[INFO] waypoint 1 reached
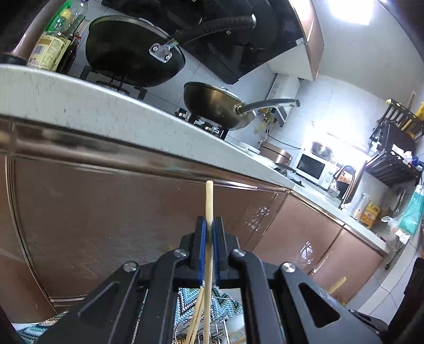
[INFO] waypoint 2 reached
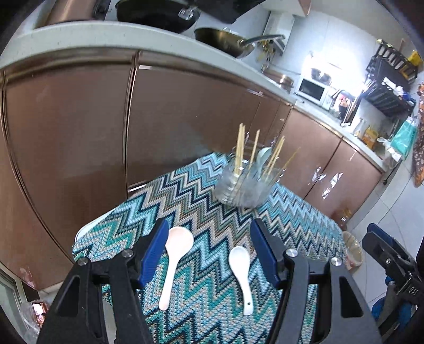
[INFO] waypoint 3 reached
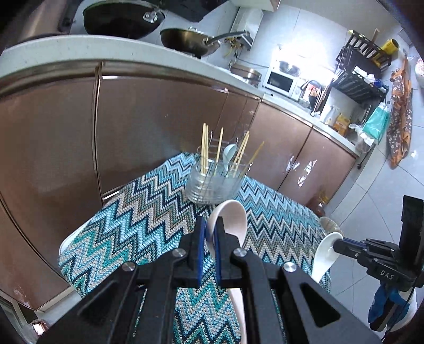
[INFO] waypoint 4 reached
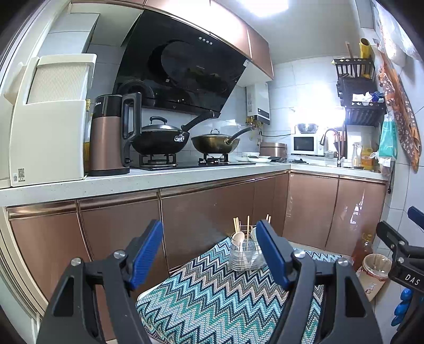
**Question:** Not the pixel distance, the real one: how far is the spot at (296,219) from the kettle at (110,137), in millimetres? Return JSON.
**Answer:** {"estimate_mm": 1452}

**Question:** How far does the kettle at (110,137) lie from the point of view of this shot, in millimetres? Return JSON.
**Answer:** {"estimate_mm": 419}

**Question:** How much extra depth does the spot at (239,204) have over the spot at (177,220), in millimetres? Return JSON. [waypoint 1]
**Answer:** {"estimate_mm": 166}

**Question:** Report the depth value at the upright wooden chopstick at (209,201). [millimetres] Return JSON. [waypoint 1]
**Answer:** {"estimate_mm": 125}

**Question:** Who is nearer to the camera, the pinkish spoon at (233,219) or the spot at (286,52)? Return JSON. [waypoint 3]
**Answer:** {"estimate": "pinkish spoon at (233,219)"}

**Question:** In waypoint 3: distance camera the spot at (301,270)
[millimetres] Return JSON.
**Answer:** {"estimate_mm": 61}

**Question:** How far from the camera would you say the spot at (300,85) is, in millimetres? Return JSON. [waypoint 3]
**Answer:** {"estimate_mm": 1271}

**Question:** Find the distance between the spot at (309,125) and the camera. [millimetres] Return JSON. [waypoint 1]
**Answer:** {"estimate_mm": 1386}

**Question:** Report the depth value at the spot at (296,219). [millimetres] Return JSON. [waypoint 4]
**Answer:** {"estimate_mm": 1270}

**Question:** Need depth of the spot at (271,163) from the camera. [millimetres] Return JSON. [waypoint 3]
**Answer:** {"estimate_mm": 1269}

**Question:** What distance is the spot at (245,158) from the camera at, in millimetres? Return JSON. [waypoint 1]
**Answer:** {"estimate_mm": 344}

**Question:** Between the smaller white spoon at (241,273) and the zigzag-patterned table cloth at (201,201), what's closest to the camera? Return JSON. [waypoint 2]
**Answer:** {"estimate": "smaller white spoon"}

